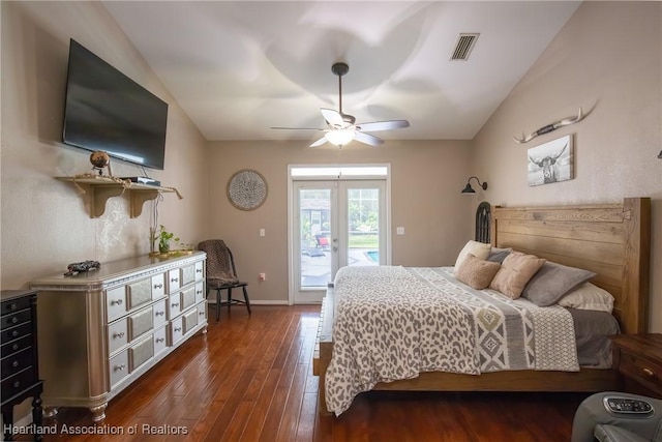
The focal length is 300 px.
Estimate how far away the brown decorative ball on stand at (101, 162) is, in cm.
232.0
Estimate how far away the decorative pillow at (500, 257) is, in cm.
311.5
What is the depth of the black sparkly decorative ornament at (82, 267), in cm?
220.3
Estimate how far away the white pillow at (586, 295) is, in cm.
218.9
